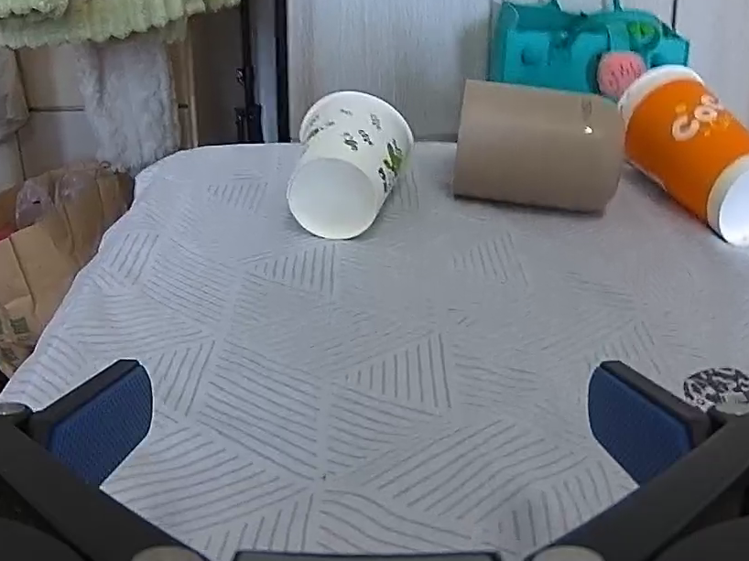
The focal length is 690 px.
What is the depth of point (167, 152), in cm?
115.3
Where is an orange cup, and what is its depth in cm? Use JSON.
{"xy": [682, 135], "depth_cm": 42.2}
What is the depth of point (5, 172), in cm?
128.0
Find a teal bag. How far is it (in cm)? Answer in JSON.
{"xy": [545, 45], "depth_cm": 93.3}
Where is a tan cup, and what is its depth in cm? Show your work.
Location: (539, 147)
Opposite edges: (532, 205), (547, 89)
Size in the image = √((547 − 532)² + (205 − 89)²) = 117 px
Physical size ≈ 7.4 cm
Distance from the camera = focal length × physical size ÷ size in the image = 690 × 7.4 ÷ 117 = 43.6 cm
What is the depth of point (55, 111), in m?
1.253
